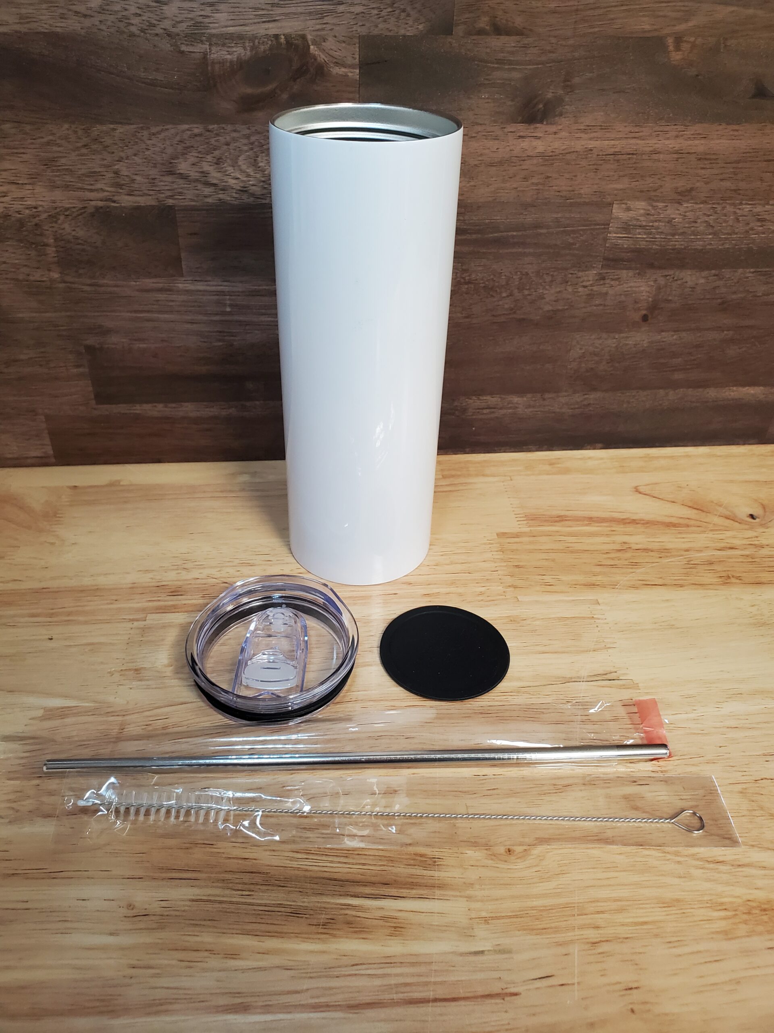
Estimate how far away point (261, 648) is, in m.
0.327
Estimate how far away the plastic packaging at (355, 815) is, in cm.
28.7
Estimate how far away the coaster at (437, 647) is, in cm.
35.1
